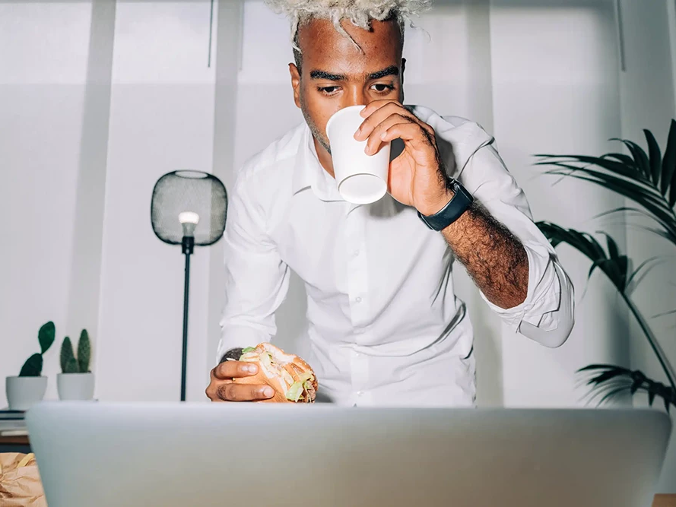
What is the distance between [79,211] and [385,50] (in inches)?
82.4

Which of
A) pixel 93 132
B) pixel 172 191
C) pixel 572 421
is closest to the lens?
pixel 572 421

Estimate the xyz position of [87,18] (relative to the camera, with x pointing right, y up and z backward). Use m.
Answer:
(-1.26, 1.18, -2.86)

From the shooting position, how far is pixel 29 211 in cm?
277

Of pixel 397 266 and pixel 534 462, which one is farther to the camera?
pixel 397 266

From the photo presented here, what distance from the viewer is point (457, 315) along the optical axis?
1.31 metres

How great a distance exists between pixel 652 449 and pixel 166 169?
2673 mm

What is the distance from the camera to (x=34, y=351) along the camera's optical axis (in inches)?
106

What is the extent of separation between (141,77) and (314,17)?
1.88 m

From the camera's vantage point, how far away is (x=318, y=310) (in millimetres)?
1350

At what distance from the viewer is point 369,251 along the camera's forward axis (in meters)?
1.32

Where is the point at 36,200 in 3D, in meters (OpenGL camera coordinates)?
(-1.47, 0.26, -2.78)

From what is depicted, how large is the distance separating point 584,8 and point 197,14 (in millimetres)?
1927

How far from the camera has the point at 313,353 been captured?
1.38m

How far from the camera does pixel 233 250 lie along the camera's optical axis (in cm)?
137

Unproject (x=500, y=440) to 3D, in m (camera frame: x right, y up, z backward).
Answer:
(0.10, -0.11, -0.33)

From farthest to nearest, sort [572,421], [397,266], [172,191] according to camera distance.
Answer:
[172,191] > [397,266] > [572,421]

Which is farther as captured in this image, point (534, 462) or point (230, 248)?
point (230, 248)

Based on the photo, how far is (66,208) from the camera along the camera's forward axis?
109 inches

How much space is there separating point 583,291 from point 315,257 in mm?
1725

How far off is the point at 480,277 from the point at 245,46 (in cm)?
223

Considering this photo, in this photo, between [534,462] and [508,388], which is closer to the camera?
[534,462]

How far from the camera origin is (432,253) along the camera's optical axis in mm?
1306
